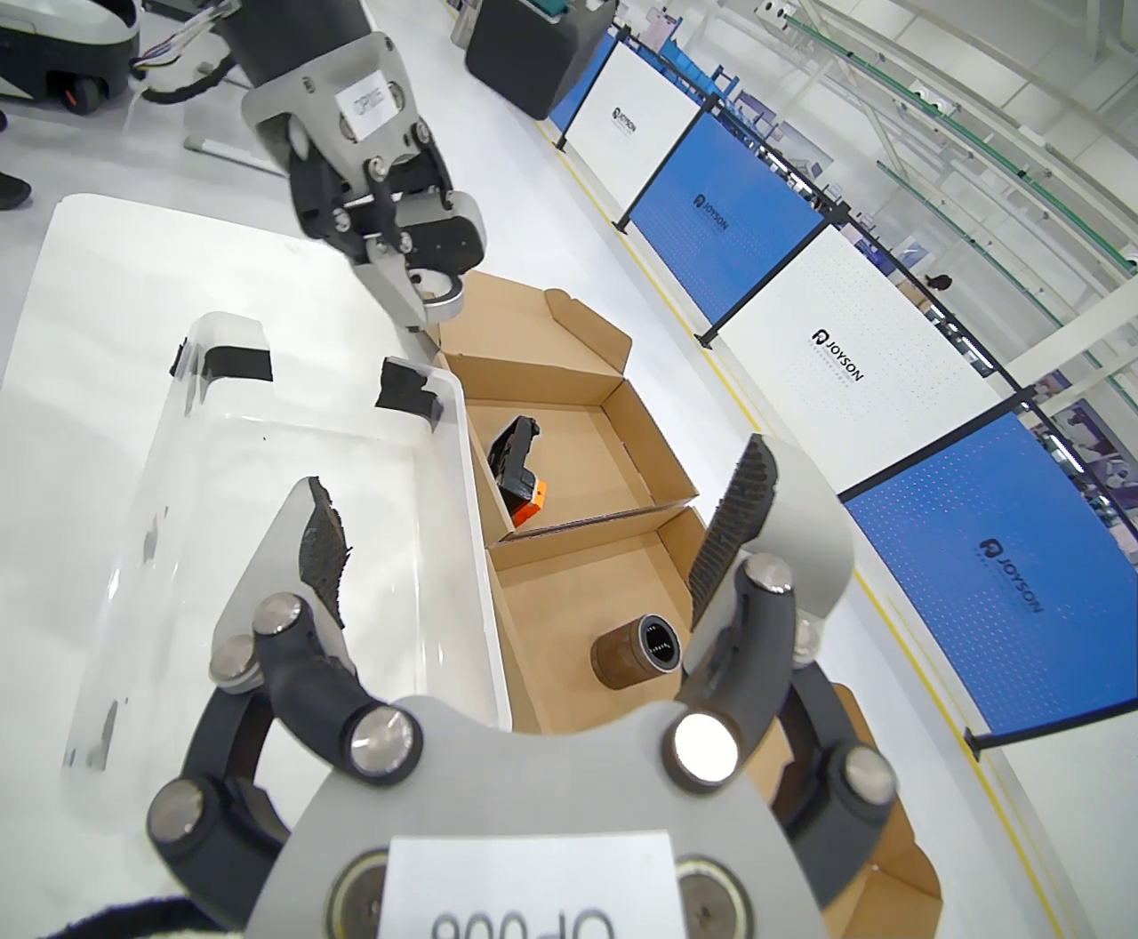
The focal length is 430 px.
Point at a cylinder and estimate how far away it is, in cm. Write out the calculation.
Position in the image: (636, 654)
Endpoints: (594, 673), (676, 634)
Size in the image = √((676 − 594)² + (673 − 634)²) = 91 px
Physical size ≈ 8.3 cm
Distance from the camera = focal length × physical size ÷ size in the image = 430 × 8.3 ÷ 91 = 39.2 cm
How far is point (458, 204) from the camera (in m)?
0.239
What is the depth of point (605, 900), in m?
0.044
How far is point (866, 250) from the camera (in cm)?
248.5
